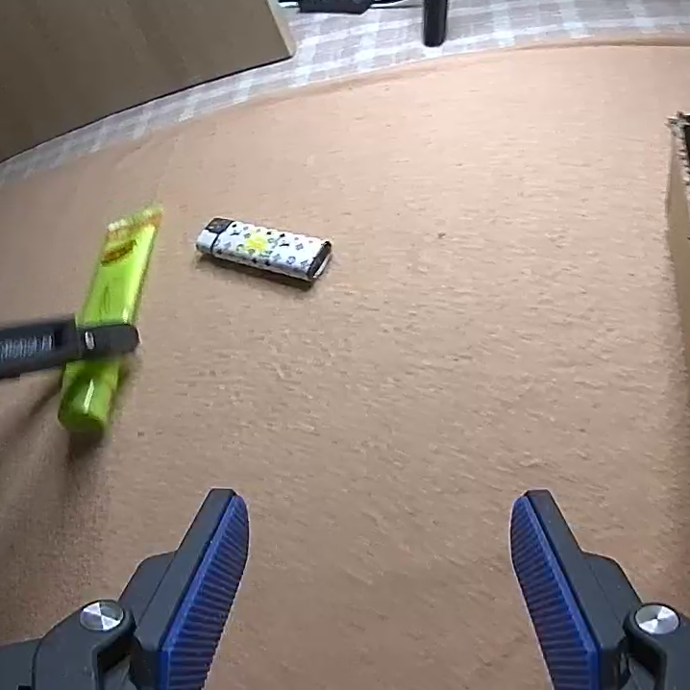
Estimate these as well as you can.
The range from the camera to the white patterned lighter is 29.0cm.
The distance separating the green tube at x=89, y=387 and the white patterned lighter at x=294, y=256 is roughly 12.5cm.
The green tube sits 27.8cm from the camera.
